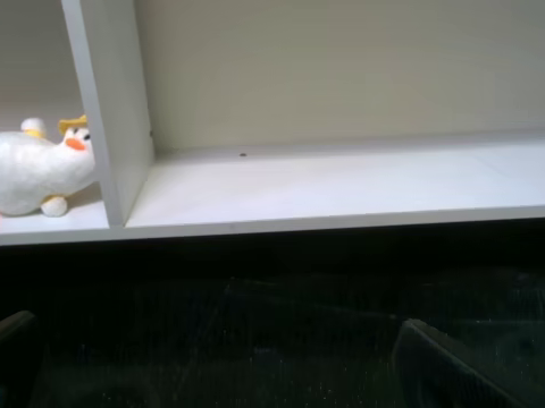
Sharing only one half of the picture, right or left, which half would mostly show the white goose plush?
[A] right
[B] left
B

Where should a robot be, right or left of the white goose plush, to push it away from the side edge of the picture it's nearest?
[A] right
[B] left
B

